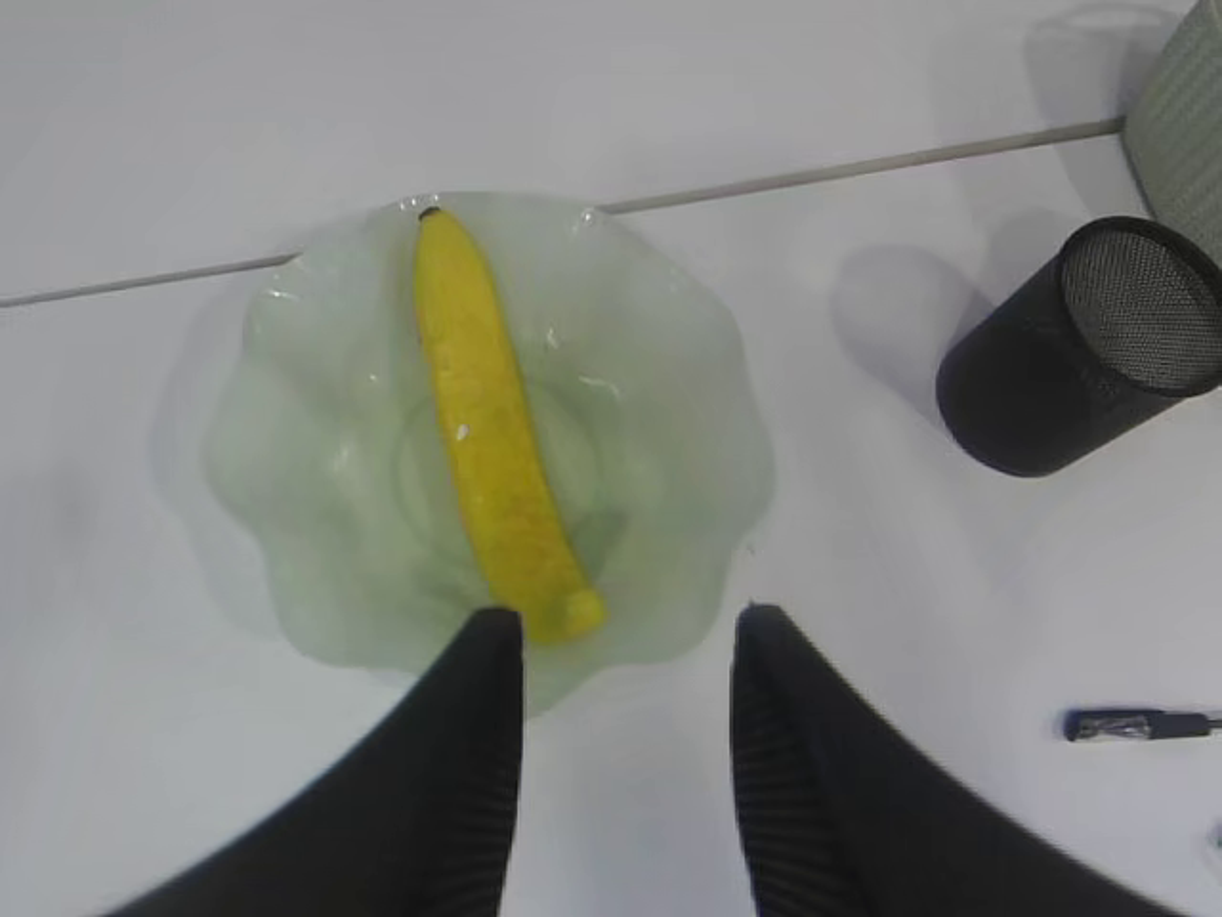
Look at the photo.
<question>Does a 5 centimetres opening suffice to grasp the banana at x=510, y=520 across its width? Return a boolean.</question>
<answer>true</answer>
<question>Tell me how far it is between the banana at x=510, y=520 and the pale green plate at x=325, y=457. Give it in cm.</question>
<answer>Roughly 8.9 centimetres in a straight line.</answer>
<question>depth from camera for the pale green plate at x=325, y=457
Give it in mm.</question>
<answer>Roughly 396 millimetres from the viewpoint.</answer>
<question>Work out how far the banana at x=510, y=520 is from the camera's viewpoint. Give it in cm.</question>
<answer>Around 36.8 centimetres.</answer>
